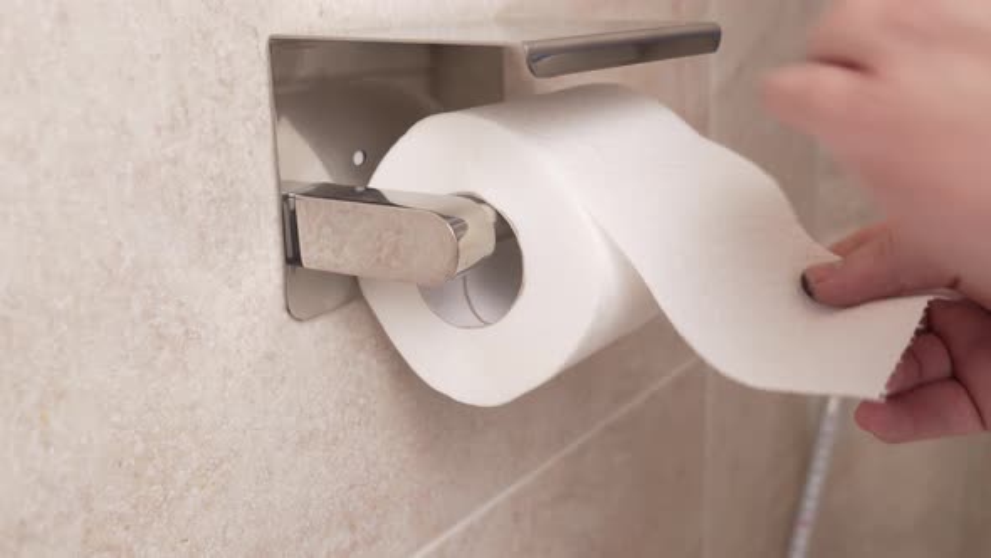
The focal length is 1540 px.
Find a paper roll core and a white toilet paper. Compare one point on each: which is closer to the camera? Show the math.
Paper roll core: pixel (481, 289), depth: about 56.0 cm
White toilet paper: pixel (623, 252), depth: about 49.9 cm
Compare the depths: 49.9 < 56.0
Closer to the camera: white toilet paper
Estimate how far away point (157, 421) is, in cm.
47.5
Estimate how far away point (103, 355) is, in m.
0.456
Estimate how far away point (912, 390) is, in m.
0.594
